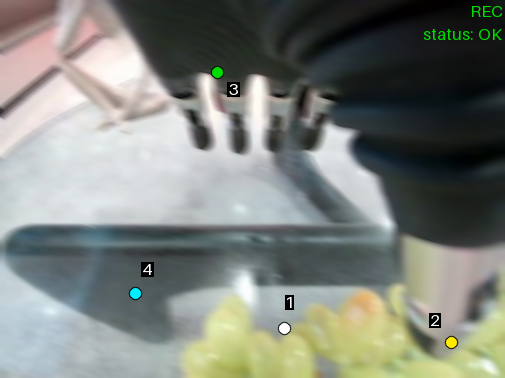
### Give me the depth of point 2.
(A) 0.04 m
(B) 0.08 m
(B) 0.08 m

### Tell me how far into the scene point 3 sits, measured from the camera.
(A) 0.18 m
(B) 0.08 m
(B) 0.08 m

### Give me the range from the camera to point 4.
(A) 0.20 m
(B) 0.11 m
(A) 0.20 m

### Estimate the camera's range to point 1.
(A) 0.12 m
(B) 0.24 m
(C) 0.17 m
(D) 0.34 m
(C) 0.17 m

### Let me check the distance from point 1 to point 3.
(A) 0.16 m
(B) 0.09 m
(A) 0.16 m

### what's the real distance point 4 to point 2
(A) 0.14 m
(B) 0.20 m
(B) 0.20 m

